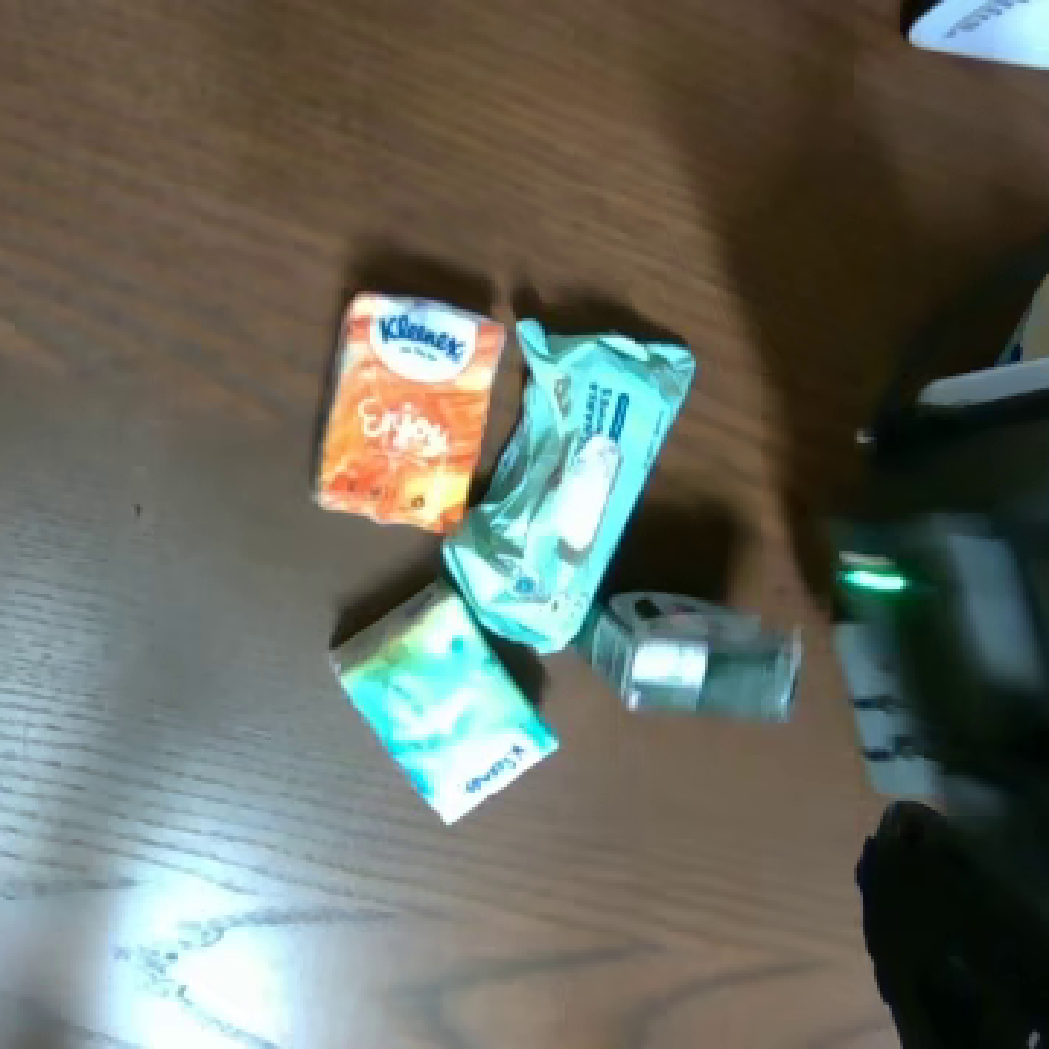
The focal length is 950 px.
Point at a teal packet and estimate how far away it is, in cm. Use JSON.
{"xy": [534, 543], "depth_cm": 32.8}
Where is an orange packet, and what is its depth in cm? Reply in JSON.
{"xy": [418, 351], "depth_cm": 31.3}
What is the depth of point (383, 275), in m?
0.34
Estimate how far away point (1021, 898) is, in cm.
7.3
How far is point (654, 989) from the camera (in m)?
0.41
